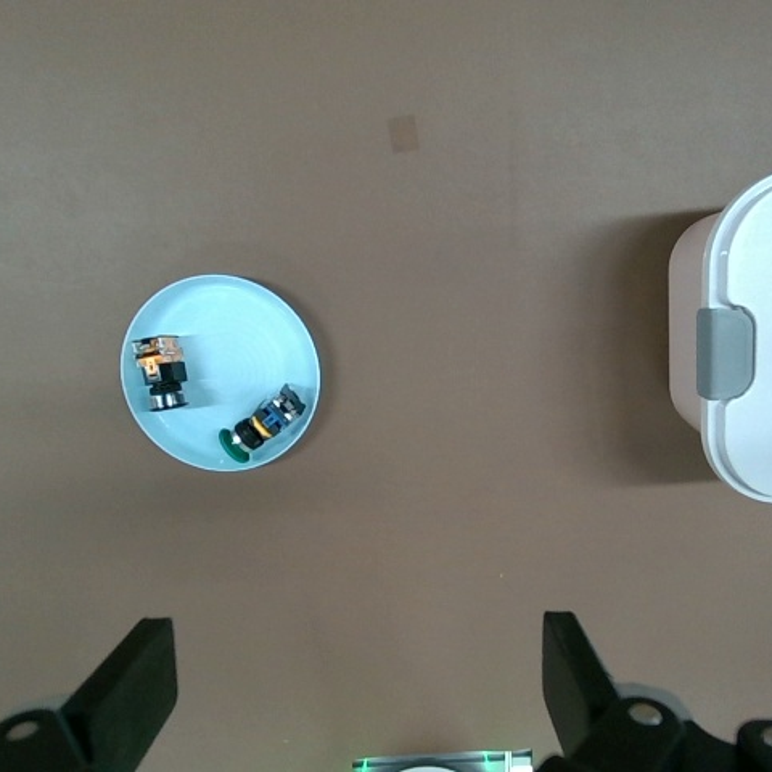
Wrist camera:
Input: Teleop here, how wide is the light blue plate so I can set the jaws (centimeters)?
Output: 18.5 cm
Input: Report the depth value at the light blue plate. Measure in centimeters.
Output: 58.1 cm
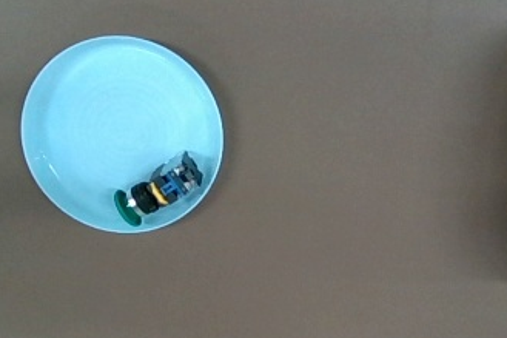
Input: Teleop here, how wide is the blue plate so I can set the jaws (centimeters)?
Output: 18.4 cm
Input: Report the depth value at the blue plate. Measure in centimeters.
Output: 55.3 cm
